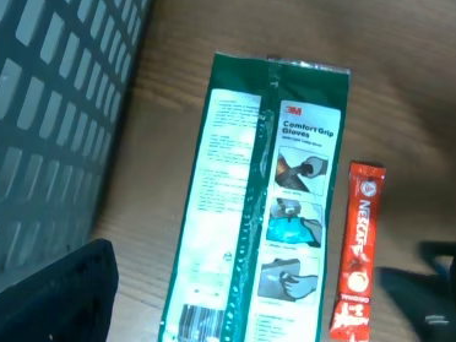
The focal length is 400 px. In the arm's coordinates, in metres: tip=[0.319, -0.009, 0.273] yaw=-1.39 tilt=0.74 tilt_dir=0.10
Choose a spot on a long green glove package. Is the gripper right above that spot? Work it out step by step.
Long green glove package: pixel (247, 282)
Where the gripper would land: (255, 241)
Gap right in the image ≈ -0.006 m
Gap up in the image ≈ -0.033 m
Image right, in the arm's axes = (cos(yaw), sin(yaw)) = (cos(-1.39), sin(-1.39)) = (0.180, -0.984)
Image up, in the arm's axes = (-sin(yaw), cos(yaw)) = (0.984, 0.180)
Move = gap right × image right + gap up × image up = -0.006 × (0.180, -0.984) + (-0.033) × (0.984, 0.180) = (-0.034, 0.000) m
New position = tip + move = (0.319, -0.009) + (-0.034, 0.000) = (0.285, -0.009) m
Distance to move = √((-0.034)² + 0.000²) = 0.034 m
Lined up (within 0.02 m)? 0.034 ≥ 0.02, so no
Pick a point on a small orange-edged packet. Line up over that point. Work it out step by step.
Small orange-edged packet: pixel (349, 324)
Where the gripper would land: (255, 241)
Gap right in the image ≈ 0.084 m
Gap up in the image ≈ -0.068 m
Image right, in the arm's axes = (cos(yaw), sin(yaw)) = (cos(-1.39), sin(-1.39)) = (0.180, -0.984)
Image up, in the arm's axes = (-sin(yaw), cos(yaw)) = (0.984, 0.180)
Move = gap right × image right + gap up × image up = 0.084 × (0.180, -0.984) + (-0.068) × (0.984, 0.180) = (-0.052, -0.095) m
New position = tip + move = (0.319, -0.009) + (-0.052, -0.095) = (0.267, -0.104) m
Distance to move = √((-0.052)² + (-0.095)²) = 0.108 m
Already lined up (within 0.02 m)? 0.108 ≥ 0.02, so no
